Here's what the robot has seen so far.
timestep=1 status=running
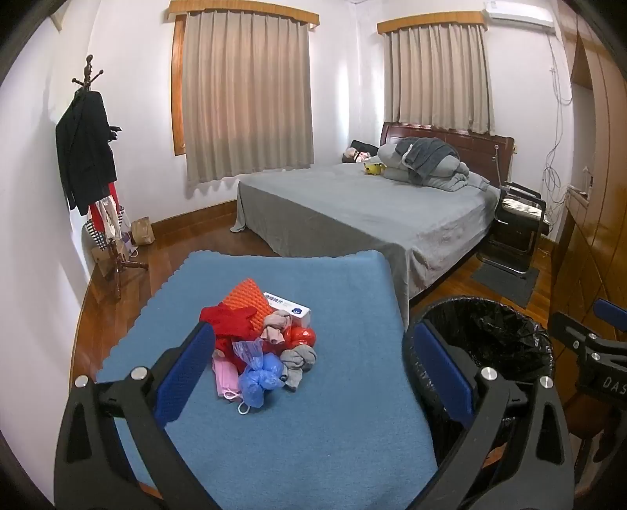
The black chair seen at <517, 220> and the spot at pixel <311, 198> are 58.8 in apart.
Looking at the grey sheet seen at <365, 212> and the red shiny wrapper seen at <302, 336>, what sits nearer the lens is the red shiny wrapper.
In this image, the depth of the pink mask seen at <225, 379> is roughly 12.5 in.
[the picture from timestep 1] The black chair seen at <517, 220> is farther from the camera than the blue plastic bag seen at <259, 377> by 38.8 in.
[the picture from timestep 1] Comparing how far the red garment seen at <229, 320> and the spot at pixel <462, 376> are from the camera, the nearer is the spot at pixel <462, 376>.
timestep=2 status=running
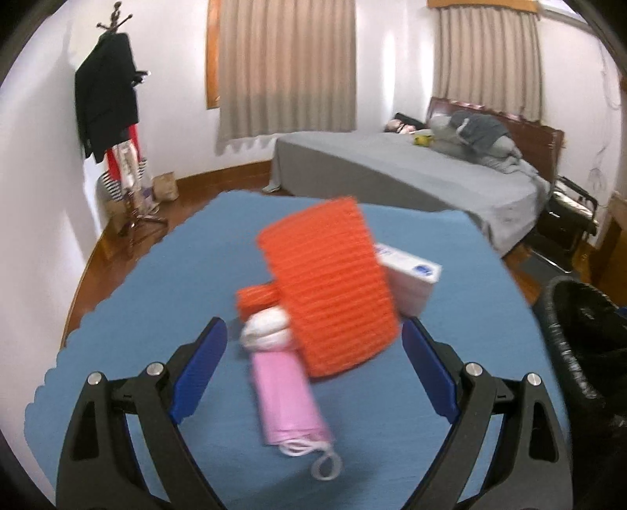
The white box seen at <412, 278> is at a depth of 8.5 in.
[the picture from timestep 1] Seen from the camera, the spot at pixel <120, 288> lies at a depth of 54.5 in.
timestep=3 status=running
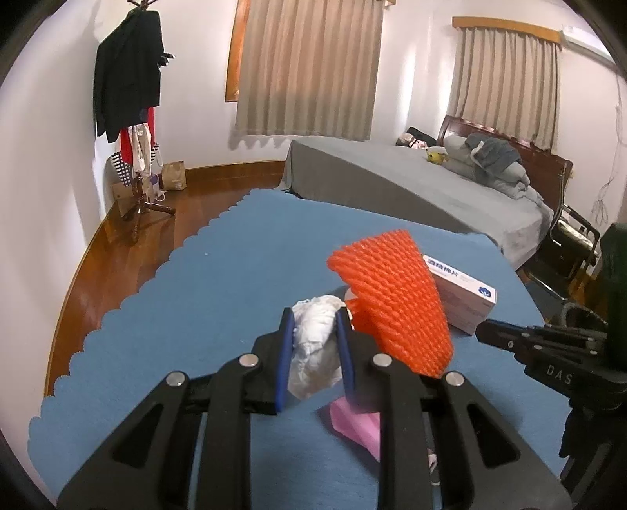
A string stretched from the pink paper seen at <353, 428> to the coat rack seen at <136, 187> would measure 66.6 in.
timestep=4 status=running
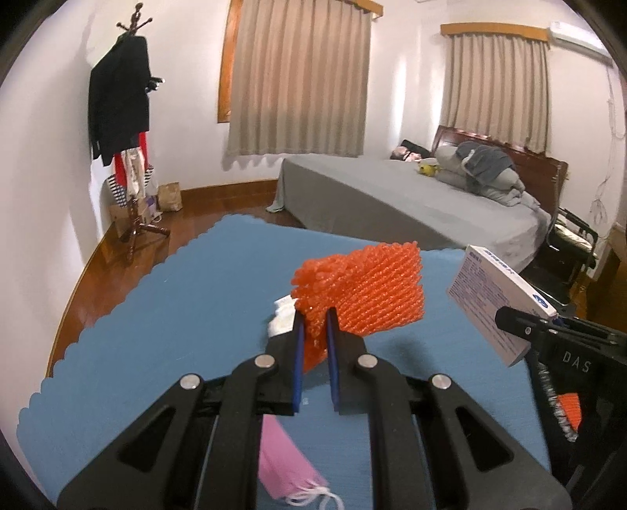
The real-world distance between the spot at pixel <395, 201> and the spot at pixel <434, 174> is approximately 47.6 in.
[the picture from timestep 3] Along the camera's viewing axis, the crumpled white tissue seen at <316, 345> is 3.9 in out.
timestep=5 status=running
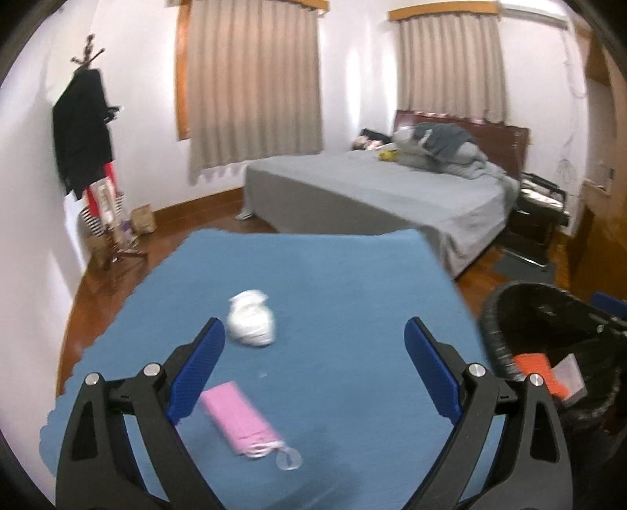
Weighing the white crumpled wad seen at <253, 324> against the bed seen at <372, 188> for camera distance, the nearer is the white crumpled wad.
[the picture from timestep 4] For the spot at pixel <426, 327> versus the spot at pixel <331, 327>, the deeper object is the spot at pixel <426, 327>.
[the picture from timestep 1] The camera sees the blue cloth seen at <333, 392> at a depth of 12.7 in.
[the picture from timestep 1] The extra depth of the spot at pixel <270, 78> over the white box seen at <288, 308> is 68.2 in.
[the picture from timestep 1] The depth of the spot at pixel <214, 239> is 82.0 in.
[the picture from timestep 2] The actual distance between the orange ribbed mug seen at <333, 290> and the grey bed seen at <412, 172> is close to 36.4 in.
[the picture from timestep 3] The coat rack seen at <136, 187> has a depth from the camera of 47.1 in.
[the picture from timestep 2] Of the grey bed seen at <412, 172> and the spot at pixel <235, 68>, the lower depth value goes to the grey bed seen at <412, 172>.
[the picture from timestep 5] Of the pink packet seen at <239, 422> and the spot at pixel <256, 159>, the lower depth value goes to the pink packet seen at <239, 422>.
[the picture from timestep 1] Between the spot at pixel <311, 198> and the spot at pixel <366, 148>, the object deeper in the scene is the spot at pixel <366, 148>.
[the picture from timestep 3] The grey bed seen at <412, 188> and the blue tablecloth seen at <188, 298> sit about 39.0 in from each other.
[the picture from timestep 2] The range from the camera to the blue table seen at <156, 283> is 11.3 in.
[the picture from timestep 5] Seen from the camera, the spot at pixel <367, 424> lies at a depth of 7.5 in.
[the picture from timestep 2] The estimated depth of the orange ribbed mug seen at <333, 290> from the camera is 7.6 in.
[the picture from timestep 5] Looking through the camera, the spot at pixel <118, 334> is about 11.0 in away.
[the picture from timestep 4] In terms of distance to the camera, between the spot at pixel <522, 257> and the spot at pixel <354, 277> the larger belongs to the spot at pixel <522, 257>.
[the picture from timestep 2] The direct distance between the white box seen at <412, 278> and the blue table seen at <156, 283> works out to 12.8 in.
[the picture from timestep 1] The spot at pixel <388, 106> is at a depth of 105.5 in.
